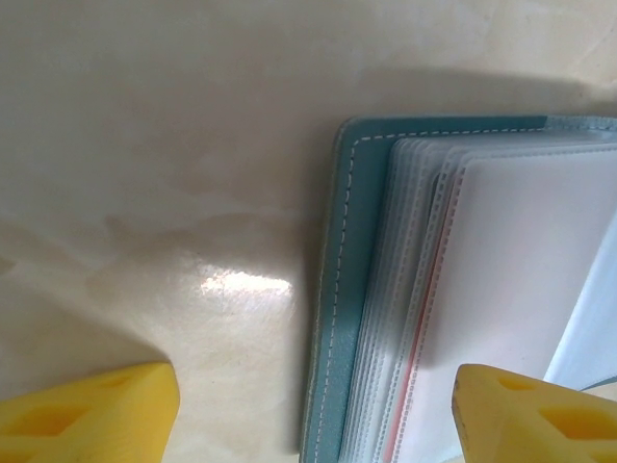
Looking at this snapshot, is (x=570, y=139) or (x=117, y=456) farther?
(x=570, y=139)

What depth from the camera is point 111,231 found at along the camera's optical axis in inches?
2.87

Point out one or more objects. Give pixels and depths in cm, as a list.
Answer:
- card holder [342,291]: 9.0 cm
- worktop [139,135]: 6.8 cm
- plastic sleeves [524,250]: 9.1 cm

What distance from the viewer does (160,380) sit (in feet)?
0.284

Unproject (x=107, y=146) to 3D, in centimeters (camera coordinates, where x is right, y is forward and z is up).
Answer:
(-3.3, 6.7, 1.4)

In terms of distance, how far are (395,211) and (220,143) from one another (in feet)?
0.119

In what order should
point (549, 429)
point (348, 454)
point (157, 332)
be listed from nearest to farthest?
point (549, 429)
point (157, 332)
point (348, 454)

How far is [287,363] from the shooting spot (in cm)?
10.4

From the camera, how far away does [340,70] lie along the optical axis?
0.076m

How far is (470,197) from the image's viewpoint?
0.251ft

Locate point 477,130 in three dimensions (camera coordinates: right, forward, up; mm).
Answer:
(37, 89, 22)

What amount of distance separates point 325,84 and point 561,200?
0.058 meters

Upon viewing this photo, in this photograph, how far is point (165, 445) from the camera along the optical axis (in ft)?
0.299

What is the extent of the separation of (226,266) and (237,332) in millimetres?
18

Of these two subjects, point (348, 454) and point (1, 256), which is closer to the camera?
point (1, 256)

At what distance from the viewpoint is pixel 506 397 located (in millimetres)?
72

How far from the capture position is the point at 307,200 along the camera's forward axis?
0.280 feet

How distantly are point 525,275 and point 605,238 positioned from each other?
33 millimetres
